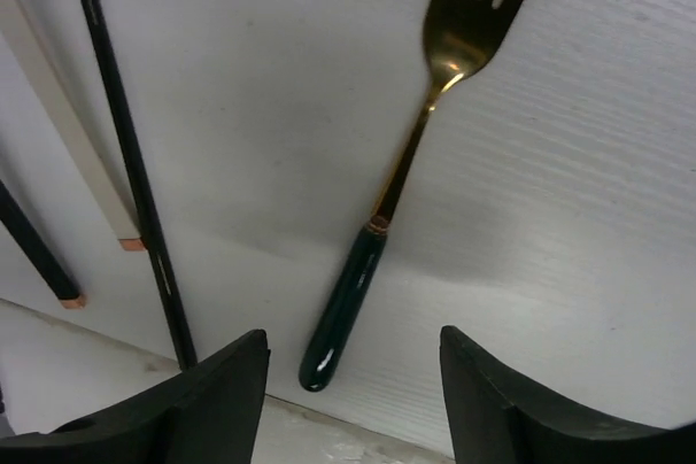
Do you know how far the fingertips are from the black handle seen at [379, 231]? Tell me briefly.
The fingertips are 4 cm from the black handle seen at [379, 231].
